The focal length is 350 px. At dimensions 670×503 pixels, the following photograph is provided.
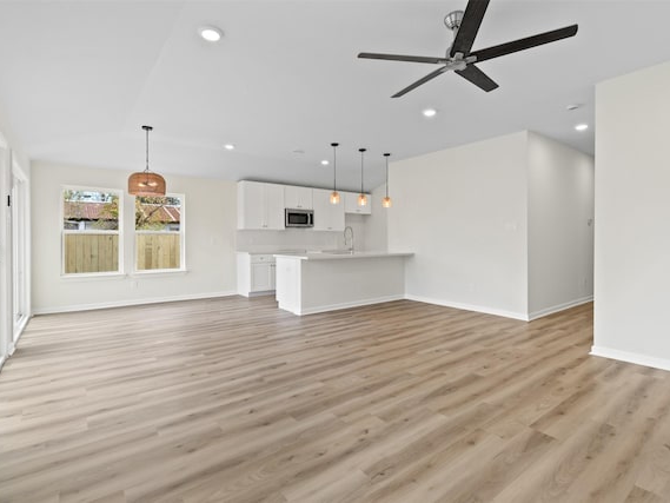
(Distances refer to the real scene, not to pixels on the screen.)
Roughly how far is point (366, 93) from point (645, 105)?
2540mm

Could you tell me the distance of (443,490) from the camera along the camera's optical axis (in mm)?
1602

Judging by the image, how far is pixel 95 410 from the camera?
2343mm

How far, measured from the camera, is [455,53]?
2209 mm

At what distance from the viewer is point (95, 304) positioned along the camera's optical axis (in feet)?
19.2

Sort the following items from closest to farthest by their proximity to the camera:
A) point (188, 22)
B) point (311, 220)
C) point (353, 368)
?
point (188, 22)
point (353, 368)
point (311, 220)

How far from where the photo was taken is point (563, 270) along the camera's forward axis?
543cm

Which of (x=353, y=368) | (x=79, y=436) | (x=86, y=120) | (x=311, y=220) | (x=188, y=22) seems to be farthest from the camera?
(x=311, y=220)

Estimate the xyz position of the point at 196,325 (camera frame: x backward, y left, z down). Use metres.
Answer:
(-4.66, 1.86, 1.00)

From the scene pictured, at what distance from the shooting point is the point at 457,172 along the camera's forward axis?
5620 millimetres

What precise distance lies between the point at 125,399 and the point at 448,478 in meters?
2.21

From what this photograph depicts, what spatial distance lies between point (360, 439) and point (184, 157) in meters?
5.40

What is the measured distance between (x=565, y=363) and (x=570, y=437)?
1.40m

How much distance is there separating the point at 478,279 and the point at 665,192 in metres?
2.60

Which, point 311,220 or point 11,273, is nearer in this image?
point 11,273

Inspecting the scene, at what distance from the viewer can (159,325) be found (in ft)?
15.3

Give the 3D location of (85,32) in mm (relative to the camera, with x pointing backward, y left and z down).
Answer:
(-2281, 1642, -1439)

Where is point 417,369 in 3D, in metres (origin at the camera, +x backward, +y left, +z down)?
(-3.05, -0.72, 1.03)

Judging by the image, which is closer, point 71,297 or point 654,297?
point 654,297

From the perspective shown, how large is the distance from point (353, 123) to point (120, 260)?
186 inches

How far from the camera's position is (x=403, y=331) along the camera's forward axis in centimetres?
427

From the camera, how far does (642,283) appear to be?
3.21 meters

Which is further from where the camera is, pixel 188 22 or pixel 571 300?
pixel 571 300
